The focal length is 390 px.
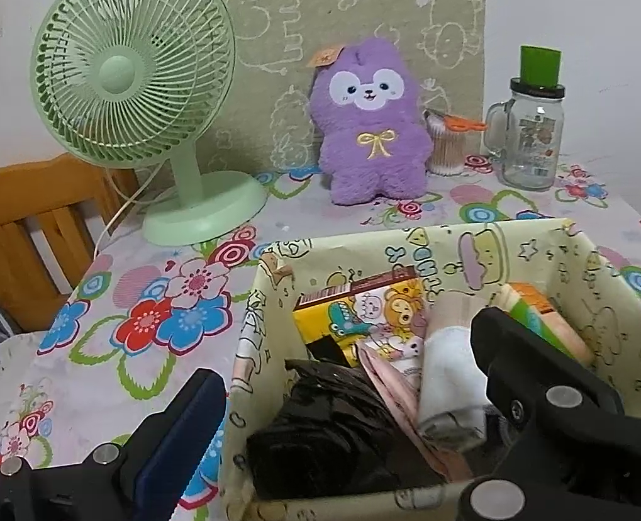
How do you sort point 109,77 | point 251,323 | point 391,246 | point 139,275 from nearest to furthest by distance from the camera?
point 251,323 < point 391,246 < point 109,77 < point 139,275

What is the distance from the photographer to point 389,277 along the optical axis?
0.213m

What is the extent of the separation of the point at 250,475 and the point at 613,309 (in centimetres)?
18.8

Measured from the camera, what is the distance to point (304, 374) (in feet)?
0.511

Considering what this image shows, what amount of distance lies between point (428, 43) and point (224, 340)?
46.7cm

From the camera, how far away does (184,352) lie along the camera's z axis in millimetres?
299

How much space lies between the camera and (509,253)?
218 millimetres

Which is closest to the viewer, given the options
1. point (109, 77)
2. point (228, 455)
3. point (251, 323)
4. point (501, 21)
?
point (228, 455)

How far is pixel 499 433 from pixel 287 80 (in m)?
0.511

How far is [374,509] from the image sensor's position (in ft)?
0.322

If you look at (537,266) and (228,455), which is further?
(537,266)

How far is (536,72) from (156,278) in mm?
492

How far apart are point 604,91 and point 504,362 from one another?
673mm

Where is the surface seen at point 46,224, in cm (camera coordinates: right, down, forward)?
(-52.0, -6.7, 59.2)

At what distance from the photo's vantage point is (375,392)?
0.556 ft

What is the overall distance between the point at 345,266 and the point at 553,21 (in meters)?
0.538

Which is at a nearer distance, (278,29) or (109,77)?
(109,77)

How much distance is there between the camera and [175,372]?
0.283 metres

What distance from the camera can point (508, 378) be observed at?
7.2cm

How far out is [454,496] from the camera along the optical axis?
9.6 centimetres

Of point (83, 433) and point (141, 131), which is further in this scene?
point (141, 131)

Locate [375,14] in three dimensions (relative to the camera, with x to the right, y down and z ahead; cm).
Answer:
(6.4, -33.9, 45.2)

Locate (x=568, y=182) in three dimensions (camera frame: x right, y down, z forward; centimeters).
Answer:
(34.4, -11.2, 45.5)
